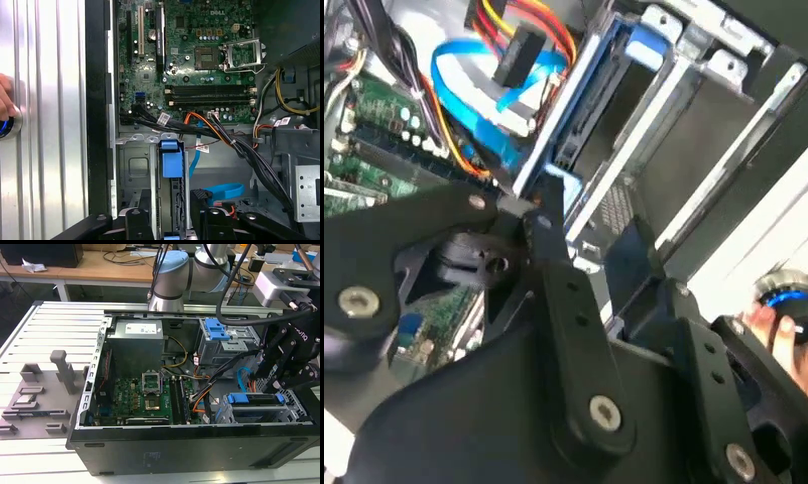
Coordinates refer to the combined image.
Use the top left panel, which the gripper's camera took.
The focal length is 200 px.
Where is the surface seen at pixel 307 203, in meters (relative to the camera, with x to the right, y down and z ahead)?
(0.161, 0.088, 0.213)

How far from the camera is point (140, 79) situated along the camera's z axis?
359 millimetres

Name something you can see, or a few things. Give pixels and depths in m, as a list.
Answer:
- disk [170, 159]: 0.214 m

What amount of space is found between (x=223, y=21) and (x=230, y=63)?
0.269 ft

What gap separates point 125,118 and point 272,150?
22.7 centimetres

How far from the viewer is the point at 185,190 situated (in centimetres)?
21.7

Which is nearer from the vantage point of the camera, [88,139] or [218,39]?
[88,139]

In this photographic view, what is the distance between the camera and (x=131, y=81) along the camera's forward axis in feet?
1.177

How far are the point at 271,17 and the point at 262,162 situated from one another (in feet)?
0.761

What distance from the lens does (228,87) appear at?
1.162 feet

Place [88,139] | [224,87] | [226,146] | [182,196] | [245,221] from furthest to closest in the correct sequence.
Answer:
[226,146] → [224,87] → [182,196] → [88,139] → [245,221]

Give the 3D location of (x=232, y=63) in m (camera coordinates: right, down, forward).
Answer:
(0.132, -0.104, 0.353)

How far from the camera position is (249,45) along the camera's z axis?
36.1 centimetres

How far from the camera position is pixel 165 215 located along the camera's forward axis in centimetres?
21.8

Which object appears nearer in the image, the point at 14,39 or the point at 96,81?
the point at 96,81

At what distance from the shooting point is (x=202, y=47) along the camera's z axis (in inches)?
14.24

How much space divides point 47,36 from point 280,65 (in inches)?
16.76

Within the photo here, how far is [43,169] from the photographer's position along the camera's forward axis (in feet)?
1.227
